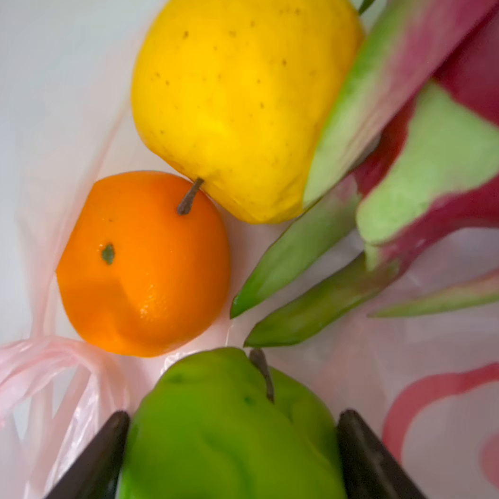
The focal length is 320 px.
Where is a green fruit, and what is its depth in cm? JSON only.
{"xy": [231, 478], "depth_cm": 6.4}
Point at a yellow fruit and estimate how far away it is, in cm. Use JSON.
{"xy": [247, 55], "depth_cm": 7.8}
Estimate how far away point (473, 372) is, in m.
0.10
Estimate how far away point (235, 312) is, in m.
0.13
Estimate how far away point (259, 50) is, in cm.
7.7
